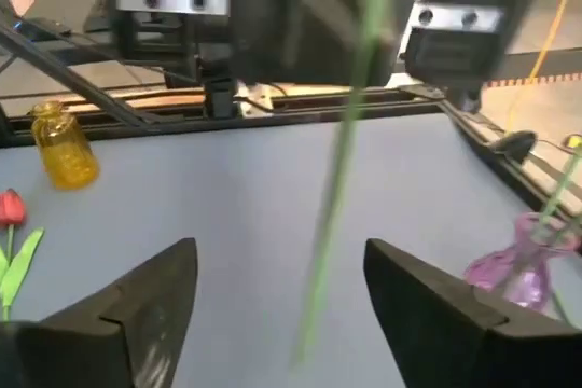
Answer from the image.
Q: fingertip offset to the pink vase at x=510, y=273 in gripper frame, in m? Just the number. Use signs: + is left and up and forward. (-0.190, -0.093, 0.132)
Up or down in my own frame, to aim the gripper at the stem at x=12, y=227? down
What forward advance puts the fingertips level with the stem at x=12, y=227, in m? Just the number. 0.275
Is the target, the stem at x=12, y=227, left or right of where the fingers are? left
